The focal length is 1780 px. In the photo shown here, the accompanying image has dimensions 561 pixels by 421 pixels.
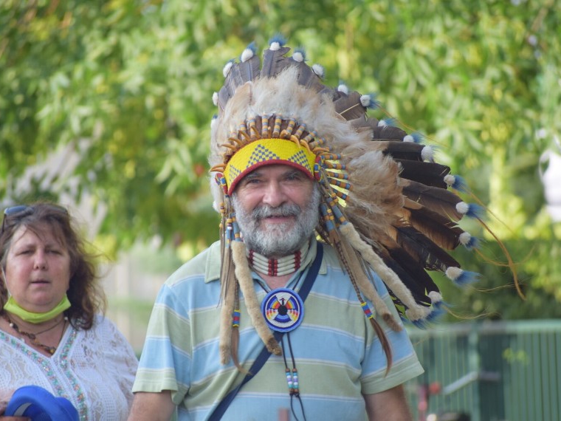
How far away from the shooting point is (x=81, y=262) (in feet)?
26.6

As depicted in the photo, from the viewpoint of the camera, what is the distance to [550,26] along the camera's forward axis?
12.2 m

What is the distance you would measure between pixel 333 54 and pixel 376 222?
7762 millimetres

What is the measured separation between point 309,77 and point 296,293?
1.01 meters

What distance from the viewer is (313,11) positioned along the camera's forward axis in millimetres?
14327

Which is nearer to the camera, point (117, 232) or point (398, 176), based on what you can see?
point (398, 176)

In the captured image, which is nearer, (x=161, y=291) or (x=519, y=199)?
(x=161, y=291)

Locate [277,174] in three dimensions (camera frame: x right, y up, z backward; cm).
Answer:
(-1, 13, -621)

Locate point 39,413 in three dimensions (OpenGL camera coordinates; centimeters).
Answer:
(-88, -74, -650)

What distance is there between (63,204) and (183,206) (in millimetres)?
8149

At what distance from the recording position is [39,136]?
1597 centimetres

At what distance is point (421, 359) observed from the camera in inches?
683

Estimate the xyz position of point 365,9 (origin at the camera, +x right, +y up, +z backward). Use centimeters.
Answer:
(61, 144, -1282)

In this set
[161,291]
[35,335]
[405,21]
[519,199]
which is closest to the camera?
[161,291]

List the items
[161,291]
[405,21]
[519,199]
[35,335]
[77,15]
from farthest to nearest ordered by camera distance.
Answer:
[519,199]
[77,15]
[405,21]
[35,335]
[161,291]

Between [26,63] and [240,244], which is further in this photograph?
[26,63]

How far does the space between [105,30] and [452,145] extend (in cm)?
392

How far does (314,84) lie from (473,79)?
6459mm

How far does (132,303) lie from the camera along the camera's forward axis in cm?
3764

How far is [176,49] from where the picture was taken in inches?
531

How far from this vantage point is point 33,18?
608 inches

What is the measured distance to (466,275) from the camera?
6.87 m

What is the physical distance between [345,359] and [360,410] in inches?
7.5
